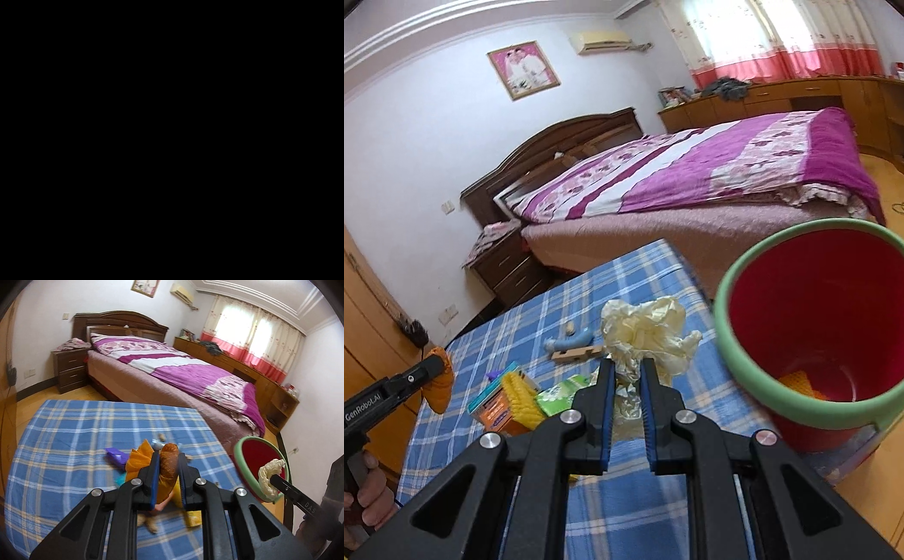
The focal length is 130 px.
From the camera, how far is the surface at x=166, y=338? 279.9cm
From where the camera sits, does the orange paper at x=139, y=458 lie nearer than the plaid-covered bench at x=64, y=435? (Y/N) Y
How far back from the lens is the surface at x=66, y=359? 101.5cm
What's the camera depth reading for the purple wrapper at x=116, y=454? 23.1cm
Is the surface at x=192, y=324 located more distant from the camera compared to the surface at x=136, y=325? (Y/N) Y
